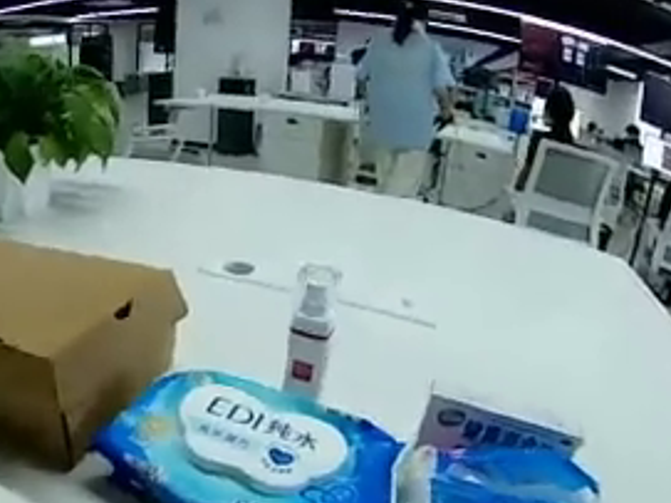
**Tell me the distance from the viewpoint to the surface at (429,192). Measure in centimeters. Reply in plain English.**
The distance between the lens and the surface at (429,192) is 318.2 cm.

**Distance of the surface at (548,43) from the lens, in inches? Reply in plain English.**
The surface at (548,43) sits 113.3 in from the camera.

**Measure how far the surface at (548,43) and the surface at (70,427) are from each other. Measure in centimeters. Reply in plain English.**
The vector from the surface at (548,43) to the surface at (70,427) has a length of 332.7 cm.

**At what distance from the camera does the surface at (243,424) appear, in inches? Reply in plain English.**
The camera sees the surface at (243,424) at a depth of 12.1 in.

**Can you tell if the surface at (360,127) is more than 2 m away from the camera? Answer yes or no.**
yes

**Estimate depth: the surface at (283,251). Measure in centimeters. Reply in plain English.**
The range from the camera to the surface at (283,251) is 73.6 cm.

